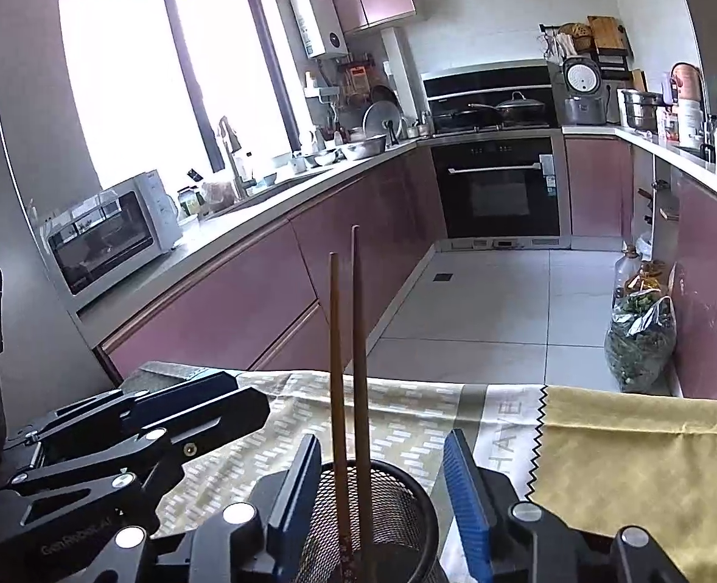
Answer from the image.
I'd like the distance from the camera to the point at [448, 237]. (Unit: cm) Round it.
249 cm
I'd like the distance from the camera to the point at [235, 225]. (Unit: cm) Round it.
101 cm
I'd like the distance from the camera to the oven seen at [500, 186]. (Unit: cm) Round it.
216 cm
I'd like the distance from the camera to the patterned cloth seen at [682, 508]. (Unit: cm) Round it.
15 cm
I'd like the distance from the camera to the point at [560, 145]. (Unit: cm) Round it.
184 cm
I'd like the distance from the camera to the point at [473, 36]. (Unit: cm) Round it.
216 cm
